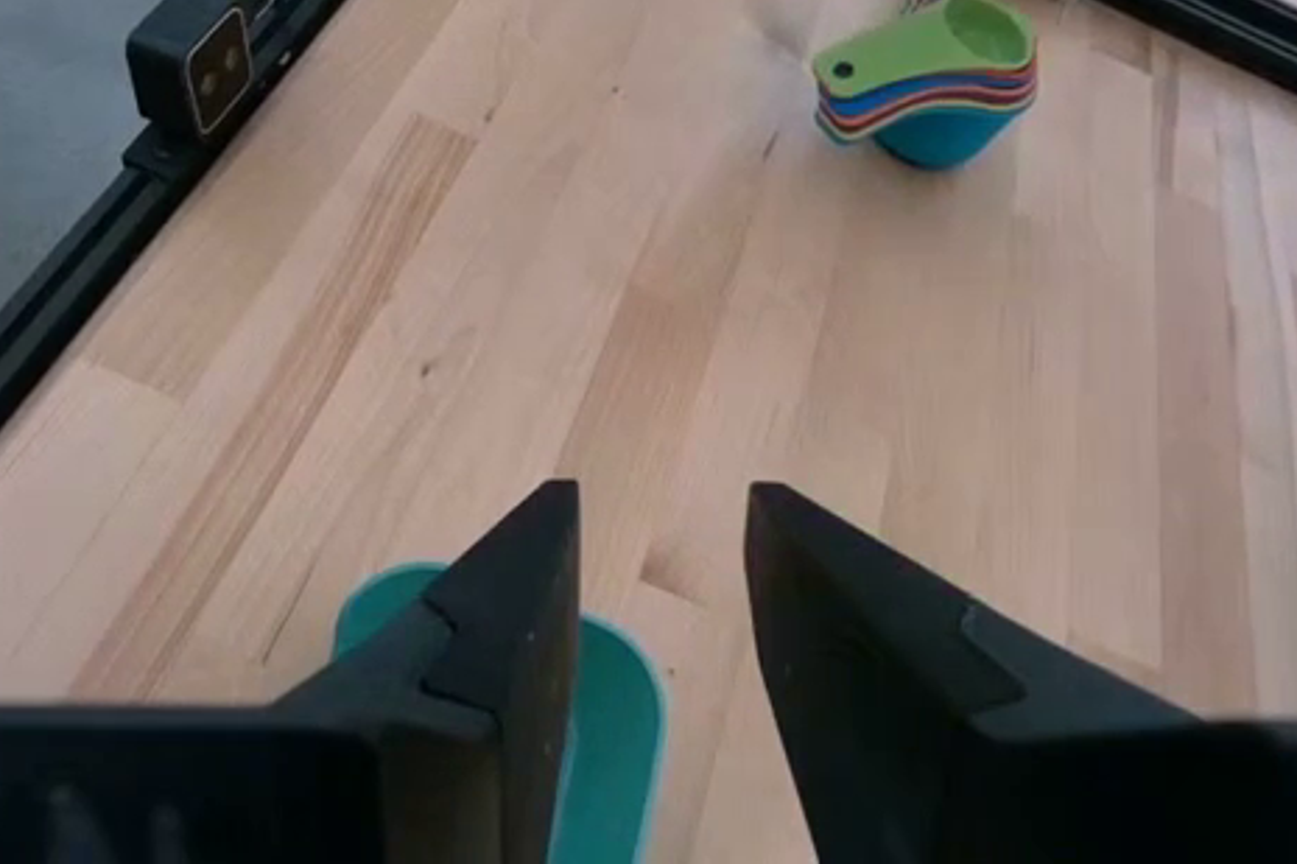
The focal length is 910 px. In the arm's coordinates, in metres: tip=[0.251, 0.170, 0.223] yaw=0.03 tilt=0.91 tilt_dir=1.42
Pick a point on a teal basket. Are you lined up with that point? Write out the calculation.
Teal basket: pixel (619, 694)
Spot straight below the gripper: (452, 756)
Error right in the picture ≈ 0.047 m
Error up in the picture ≈ 0.014 m
Picture right, in the arm's axes = (cos(yaw), sin(yaw)) = (cos(0.03), sin(0.03)) = (1.000, 0.030)
Picture up, in the arm's axes = (-sin(yaw), cos(yaw)) = (-0.030, 1.000)
Move = error right * picture right + error up * picture up = 0.047 * (1.000, 0.030) + 0.014 * (-0.030, 1.000) = (0.047, 0.015) m
Target = tip + move = (0.251, 0.170) + (0.047, 0.015) = (0.298, 0.185) m
Distance to move = sqrt(0.047^2 + 0.015^2) = 0.049 m
Lined up (within 0.02 m)? 0.049 >= 0.02, so no
